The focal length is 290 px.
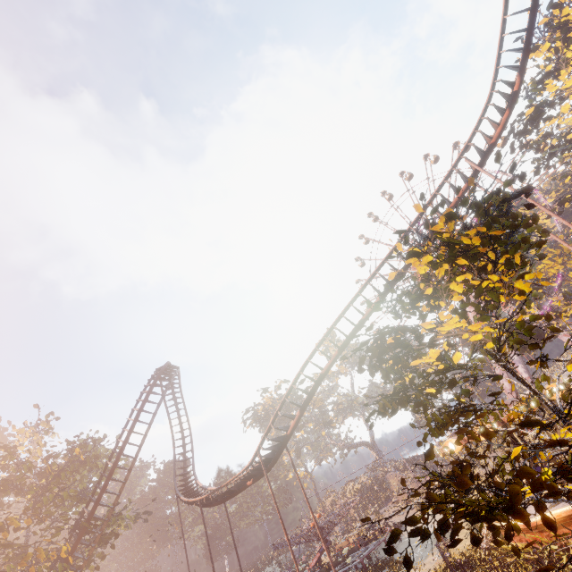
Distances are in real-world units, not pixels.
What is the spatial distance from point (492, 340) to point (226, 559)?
10079 cm

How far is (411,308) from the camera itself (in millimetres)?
4305

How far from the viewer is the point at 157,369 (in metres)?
31.7

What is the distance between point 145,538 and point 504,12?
10349 centimetres

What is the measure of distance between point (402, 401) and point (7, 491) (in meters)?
32.9

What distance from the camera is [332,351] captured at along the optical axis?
74.2m

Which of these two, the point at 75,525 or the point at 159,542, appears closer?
the point at 75,525

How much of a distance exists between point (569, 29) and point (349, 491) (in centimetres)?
7025

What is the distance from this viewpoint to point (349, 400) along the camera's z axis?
61.0 meters

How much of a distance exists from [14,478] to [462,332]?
4352 cm

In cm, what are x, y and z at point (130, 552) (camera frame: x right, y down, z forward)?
(-4066, 6955, 7456)

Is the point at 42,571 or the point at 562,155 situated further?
the point at 562,155

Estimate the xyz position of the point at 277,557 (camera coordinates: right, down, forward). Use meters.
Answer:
(-1.35, 43.27, 45.62)

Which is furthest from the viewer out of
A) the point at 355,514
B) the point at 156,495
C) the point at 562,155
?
the point at 156,495

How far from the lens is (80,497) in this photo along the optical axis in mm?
24750

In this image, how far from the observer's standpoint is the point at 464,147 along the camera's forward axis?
17875 millimetres

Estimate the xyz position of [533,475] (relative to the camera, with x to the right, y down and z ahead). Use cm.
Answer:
(284, 217, 329)

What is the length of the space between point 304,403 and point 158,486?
74.2 metres

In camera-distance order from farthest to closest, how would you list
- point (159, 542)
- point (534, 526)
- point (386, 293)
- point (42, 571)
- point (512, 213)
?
point (159, 542)
point (42, 571)
point (386, 293)
point (534, 526)
point (512, 213)

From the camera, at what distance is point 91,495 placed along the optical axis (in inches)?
933

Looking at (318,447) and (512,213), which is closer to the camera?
(512,213)

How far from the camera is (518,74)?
674 inches

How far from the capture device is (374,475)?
5434cm
